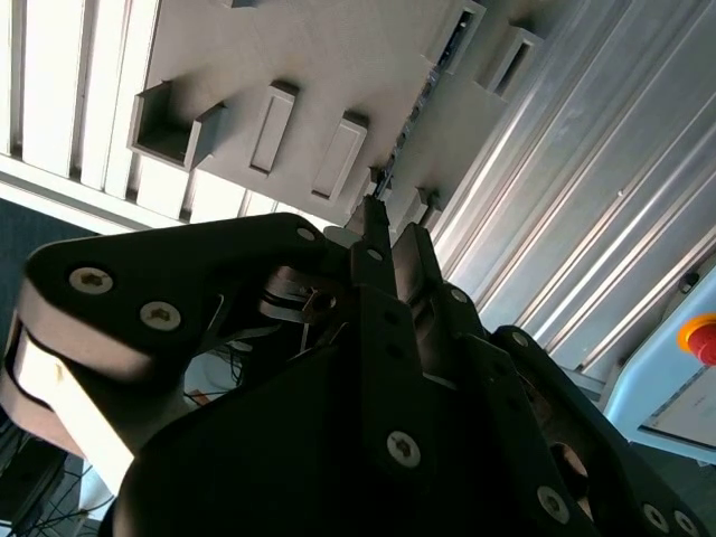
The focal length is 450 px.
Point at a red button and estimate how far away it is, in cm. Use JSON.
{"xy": [702, 340], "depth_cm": 31.0}
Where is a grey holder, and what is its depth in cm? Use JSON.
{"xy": [170, 142], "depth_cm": 27.1}
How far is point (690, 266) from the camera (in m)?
0.332
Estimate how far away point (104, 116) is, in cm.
28.9
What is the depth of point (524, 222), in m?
0.318
